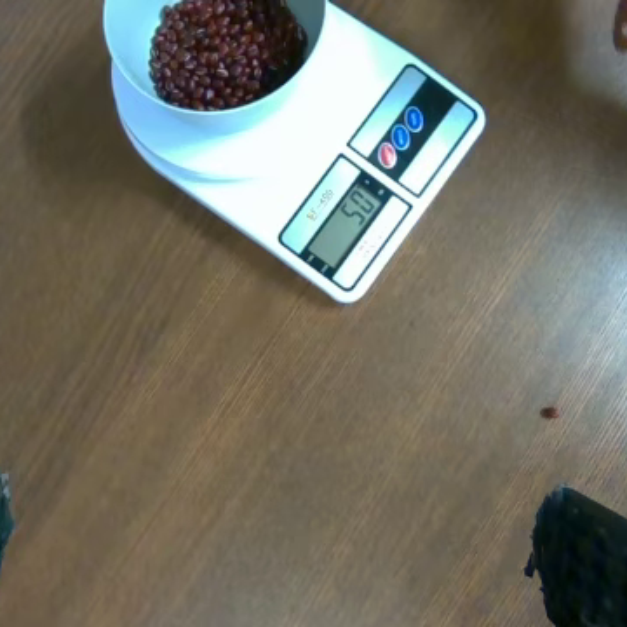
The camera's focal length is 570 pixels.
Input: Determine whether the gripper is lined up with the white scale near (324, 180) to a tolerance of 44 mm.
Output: yes
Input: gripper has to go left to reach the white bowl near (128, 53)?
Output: yes
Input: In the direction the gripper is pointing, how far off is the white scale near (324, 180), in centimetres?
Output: 27.7 cm ahead.
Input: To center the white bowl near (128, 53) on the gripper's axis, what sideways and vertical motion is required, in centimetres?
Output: It's 8.6 cm to the left and 6.5 cm up.
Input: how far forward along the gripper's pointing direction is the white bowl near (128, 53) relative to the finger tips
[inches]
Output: Estimated 10.9 in.
